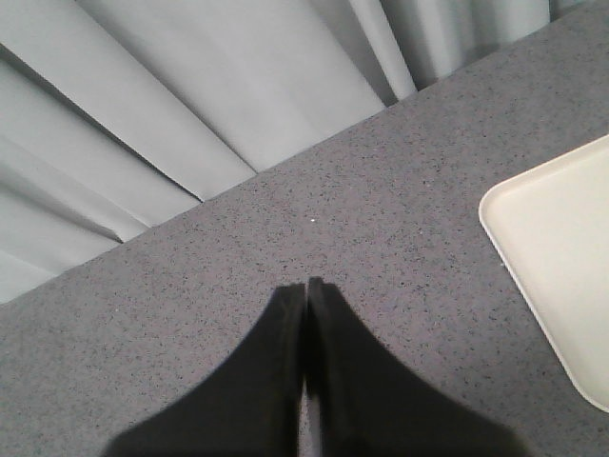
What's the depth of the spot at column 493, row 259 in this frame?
That's 430 mm.
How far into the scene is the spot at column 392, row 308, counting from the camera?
I'd estimate 449 mm.
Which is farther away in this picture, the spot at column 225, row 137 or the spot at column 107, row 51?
The spot at column 225, row 137 is the more distant one.
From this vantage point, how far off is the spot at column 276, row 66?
The camera is 521 mm from the spot at column 276, row 66.
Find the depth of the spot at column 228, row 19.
About 475 mm from the camera.
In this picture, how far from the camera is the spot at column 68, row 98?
498 mm from the camera.
